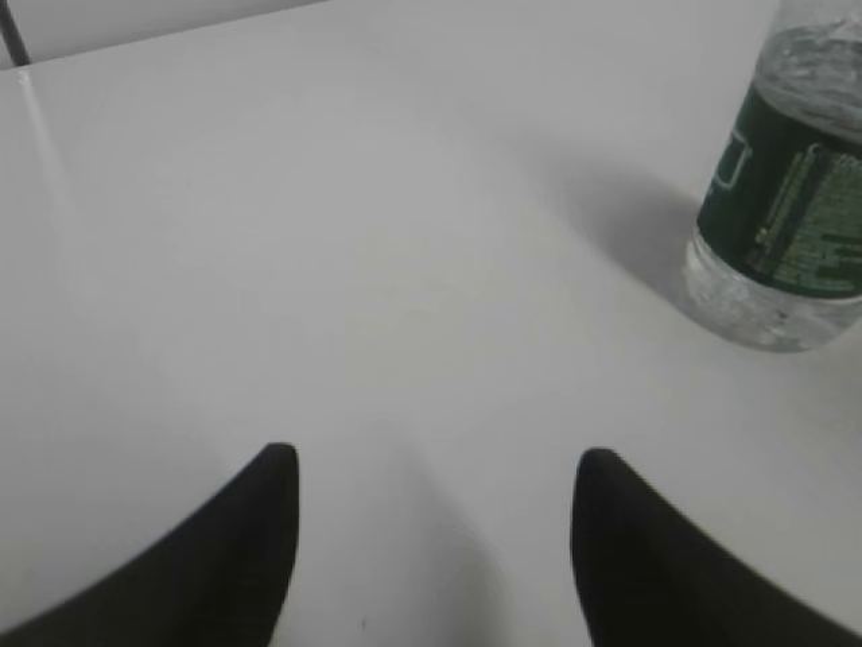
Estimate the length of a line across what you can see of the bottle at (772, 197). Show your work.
Real size ≈ 9.8 cm
Endpoints: (772, 31), (772, 351)
Apparent size = 351 − 31 = 320 px
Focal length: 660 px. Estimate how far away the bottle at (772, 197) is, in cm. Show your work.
Depth = focal length × real size / apparent size = 660 × 9.8 / 320 = 20.2 cm
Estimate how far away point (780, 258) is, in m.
0.20
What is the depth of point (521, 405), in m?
0.20
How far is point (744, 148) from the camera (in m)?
0.19
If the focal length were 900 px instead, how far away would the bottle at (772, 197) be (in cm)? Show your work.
Depth = focal length × real size / apparent size = 900 × 9.8 / 320 = 27.6 cm
